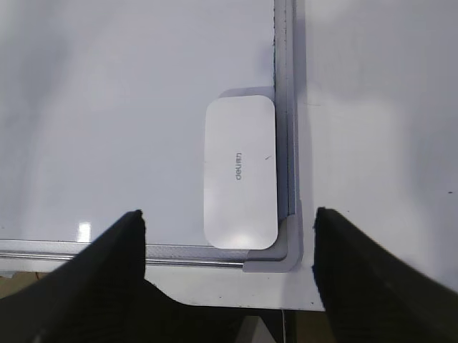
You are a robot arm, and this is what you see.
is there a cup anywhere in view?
no, no cup

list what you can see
white rounded block with dark lettering, white board with grey frame, pale surface, dark gripper fingers

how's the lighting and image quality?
Lighting is soft and a bit cool, with some glare on the shiny surfaces and the gripper tips blurry.

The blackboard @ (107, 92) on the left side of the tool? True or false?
True

